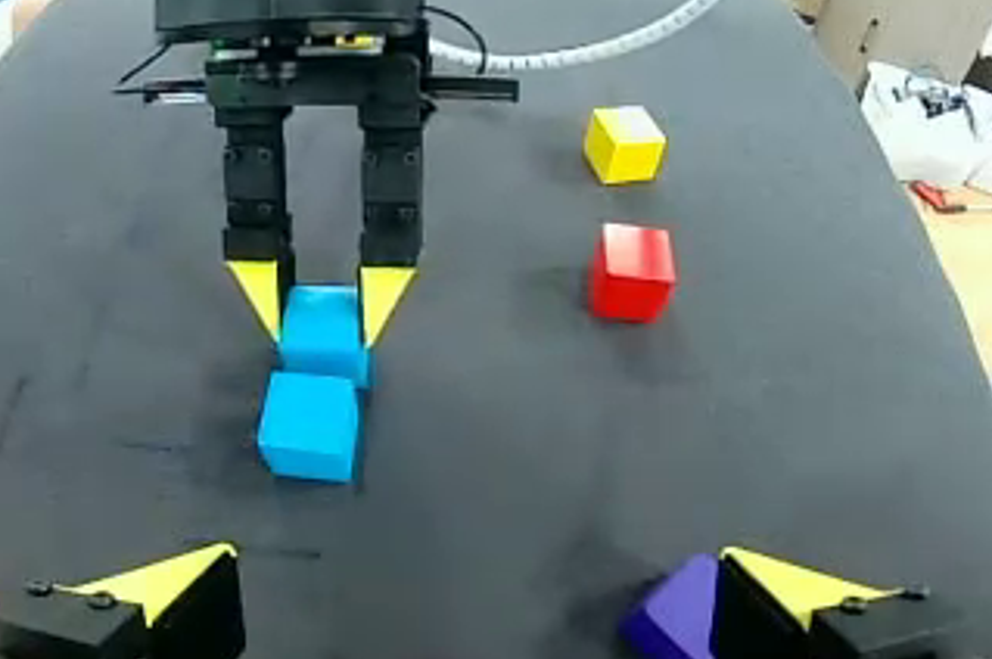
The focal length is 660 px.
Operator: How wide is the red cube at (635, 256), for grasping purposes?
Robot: ~3.5 centimeters
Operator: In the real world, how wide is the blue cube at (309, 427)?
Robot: ~3.4 centimeters
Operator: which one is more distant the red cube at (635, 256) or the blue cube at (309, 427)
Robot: the red cube
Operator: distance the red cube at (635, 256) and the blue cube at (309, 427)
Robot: ~15.1 centimeters
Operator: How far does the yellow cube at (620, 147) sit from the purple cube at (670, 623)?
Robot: ~22.8 centimeters
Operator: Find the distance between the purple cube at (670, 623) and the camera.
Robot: ~18.5 centimeters
